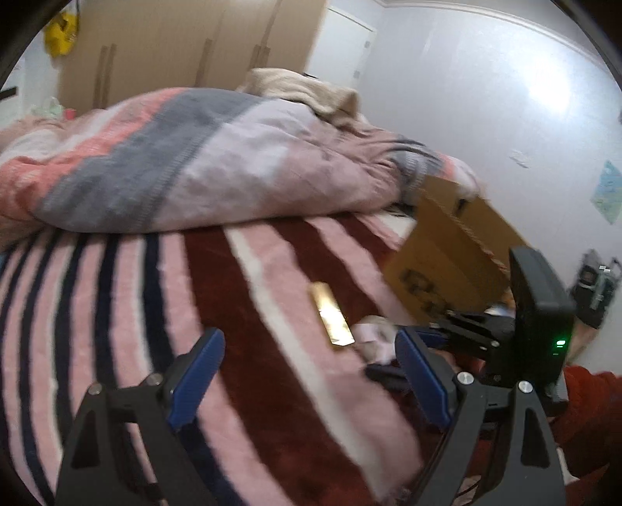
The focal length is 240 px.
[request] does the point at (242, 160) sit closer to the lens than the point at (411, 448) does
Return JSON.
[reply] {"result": false}
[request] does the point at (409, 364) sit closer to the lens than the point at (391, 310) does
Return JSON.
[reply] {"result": true}
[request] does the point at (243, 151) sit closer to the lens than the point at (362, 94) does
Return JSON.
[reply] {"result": true}
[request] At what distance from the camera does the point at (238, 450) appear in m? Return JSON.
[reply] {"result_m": 0.148}
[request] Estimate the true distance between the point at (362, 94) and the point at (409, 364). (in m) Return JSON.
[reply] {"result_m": 3.139}
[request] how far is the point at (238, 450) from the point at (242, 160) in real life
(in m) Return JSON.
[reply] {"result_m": 0.379}
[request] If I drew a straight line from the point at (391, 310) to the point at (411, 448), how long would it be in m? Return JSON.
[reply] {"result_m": 0.191}
